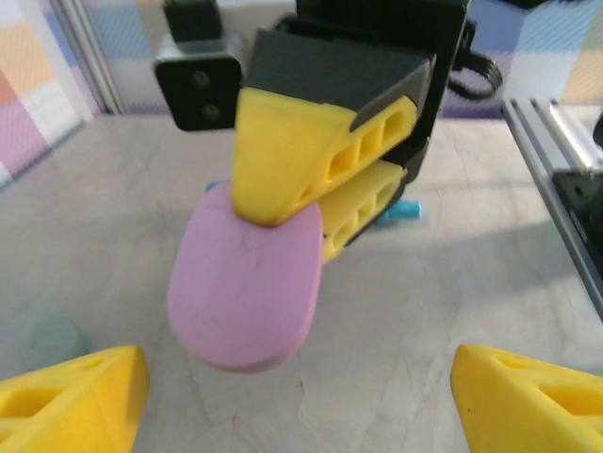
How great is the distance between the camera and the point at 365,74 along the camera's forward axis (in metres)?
0.104

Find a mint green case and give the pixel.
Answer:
(53, 340)

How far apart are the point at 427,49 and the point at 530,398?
0.107 m

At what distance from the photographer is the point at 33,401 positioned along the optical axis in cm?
6.8

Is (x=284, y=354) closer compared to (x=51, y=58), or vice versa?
(x=284, y=354)

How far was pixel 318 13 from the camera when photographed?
0.138m

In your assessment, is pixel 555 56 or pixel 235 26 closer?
pixel 235 26

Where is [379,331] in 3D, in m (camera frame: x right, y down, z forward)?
(0.070, 0.087, 0.311)

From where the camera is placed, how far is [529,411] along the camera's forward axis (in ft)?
0.207

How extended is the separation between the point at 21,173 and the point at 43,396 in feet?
2.139

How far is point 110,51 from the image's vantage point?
0.688 metres

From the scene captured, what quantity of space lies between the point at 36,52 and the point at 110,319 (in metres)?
0.517

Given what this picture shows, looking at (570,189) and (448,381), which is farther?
(570,189)

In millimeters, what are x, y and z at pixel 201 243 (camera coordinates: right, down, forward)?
(-26, 4, 102)

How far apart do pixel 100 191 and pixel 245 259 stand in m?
0.480

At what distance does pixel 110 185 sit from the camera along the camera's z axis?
1.673ft

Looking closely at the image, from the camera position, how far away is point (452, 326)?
0.308m

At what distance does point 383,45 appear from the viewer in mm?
127

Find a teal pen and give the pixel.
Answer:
(400, 209)
